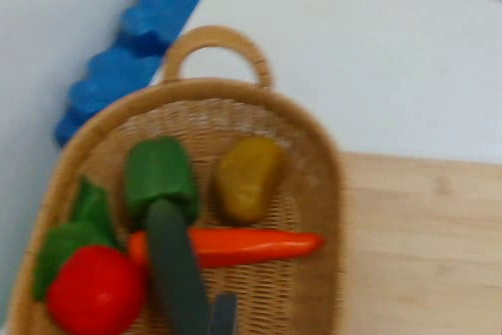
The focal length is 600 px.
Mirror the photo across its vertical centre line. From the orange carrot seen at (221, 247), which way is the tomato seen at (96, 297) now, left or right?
right
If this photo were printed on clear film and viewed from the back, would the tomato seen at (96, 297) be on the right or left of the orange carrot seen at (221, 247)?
right
